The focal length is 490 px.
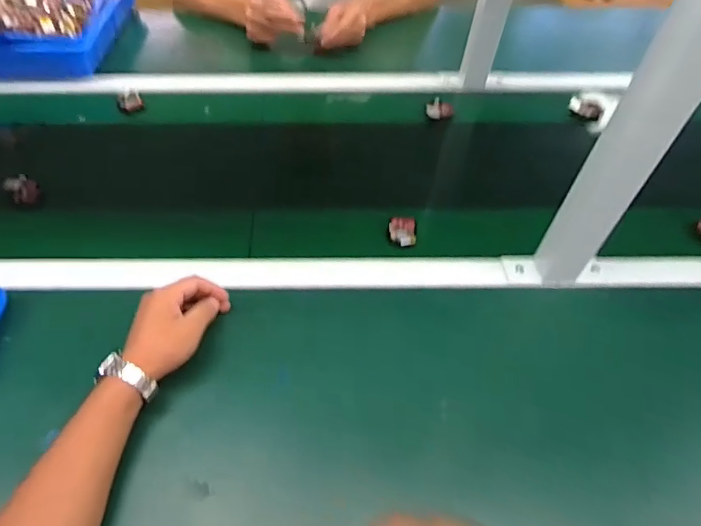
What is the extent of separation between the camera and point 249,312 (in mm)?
577

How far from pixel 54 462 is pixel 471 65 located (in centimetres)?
81.4

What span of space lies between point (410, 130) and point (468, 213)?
1.450ft

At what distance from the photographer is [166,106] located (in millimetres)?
787

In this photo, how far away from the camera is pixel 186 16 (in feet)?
3.266

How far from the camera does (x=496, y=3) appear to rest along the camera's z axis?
2.530 feet

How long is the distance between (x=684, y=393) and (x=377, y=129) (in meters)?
0.756

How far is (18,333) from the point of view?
1.671 feet

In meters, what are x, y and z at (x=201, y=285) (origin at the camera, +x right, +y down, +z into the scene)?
(-0.160, 0.024, 0.512)

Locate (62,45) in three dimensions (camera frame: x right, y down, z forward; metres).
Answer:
(-0.488, -0.369, 0.791)

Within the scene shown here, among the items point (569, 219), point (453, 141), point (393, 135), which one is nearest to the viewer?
point (569, 219)

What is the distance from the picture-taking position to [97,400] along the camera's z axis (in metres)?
0.420

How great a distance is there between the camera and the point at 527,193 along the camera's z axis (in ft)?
1.992

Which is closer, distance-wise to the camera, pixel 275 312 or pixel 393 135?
pixel 275 312

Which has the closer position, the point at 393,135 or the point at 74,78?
the point at 74,78

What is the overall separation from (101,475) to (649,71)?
574mm

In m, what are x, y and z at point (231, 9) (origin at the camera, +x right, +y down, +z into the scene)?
(-0.240, -0.509, 0.971)

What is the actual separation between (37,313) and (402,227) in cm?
44.8

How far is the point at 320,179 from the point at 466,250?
0.656 metres

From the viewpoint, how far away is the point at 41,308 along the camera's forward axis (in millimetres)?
526

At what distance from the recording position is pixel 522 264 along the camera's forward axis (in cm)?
61.7

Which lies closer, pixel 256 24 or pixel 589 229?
pixel 589 229

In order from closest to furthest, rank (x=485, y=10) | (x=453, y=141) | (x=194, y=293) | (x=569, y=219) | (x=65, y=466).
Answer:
(x=65, y=466) < (x=194, y=293) < (x=569, y=219) < (x=485, y=10) < (x=453, y=141)
